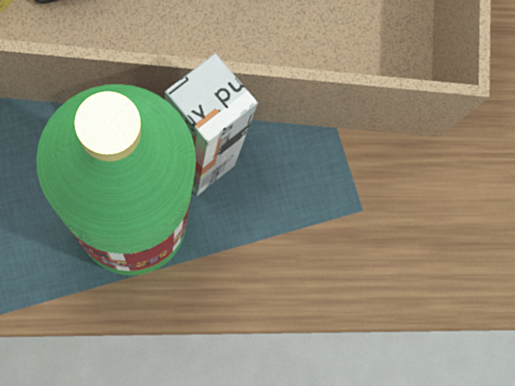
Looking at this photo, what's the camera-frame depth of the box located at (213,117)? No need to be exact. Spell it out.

Fifty-four centimetres.

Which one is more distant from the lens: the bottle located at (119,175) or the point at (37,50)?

The point at (37,50).

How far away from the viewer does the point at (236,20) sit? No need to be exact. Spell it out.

Seventy-five centimetres.

